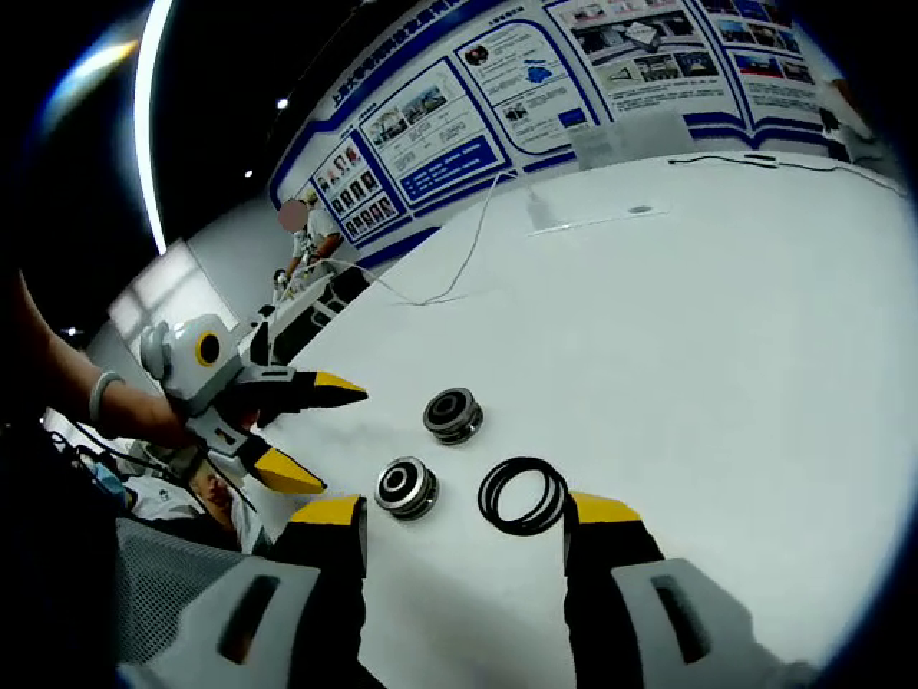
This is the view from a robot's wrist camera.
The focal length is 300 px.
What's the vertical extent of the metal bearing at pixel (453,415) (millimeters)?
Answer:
21 millimetres
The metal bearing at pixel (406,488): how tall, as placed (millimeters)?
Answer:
22 millimetres
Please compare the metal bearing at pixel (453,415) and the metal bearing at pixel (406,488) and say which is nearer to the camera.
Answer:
the metal bearing at pixel (406,488)
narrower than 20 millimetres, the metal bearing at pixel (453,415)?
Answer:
no
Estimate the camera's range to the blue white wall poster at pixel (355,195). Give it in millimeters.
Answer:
2830 millimetres
